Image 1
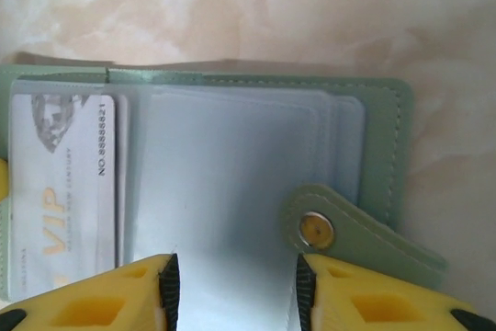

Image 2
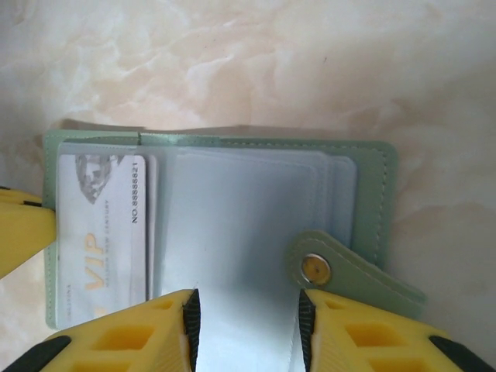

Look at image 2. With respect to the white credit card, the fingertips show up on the right side of the frame.
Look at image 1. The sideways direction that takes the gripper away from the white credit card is right.
